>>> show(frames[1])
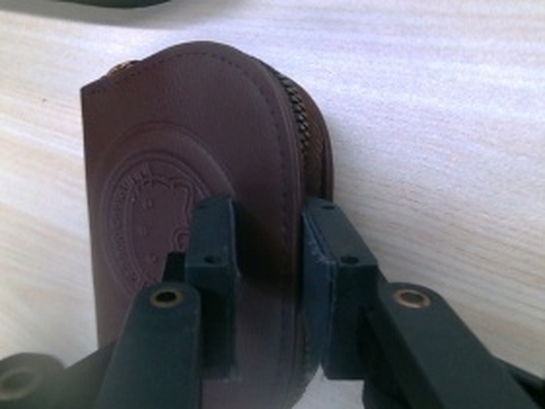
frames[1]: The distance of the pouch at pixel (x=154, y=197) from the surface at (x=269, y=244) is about 1.5 inches.
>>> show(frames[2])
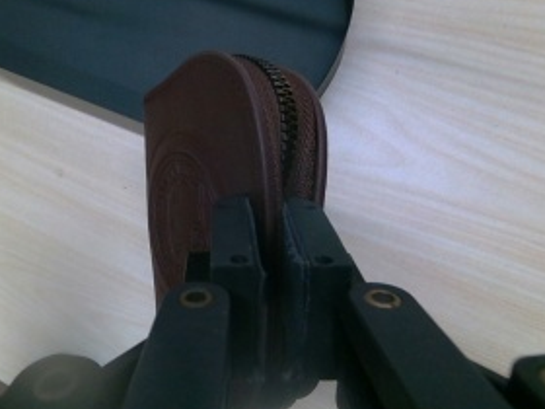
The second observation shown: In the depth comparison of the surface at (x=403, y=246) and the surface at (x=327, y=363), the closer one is the surface at (x=327, y=363).
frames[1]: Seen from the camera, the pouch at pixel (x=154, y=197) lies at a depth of 4.5 inches.
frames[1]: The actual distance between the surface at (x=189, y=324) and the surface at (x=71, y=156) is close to 5.5 inches.
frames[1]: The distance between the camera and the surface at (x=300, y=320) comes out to 3.7 inches.
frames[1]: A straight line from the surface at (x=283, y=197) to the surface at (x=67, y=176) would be 4.8 inches long.
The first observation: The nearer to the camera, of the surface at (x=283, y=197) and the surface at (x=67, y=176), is the surface at (x=283, y=197).
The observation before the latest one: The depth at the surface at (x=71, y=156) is 6.9 inches.
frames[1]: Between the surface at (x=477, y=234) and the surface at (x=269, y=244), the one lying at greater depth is the surface at (x=477, y=234).
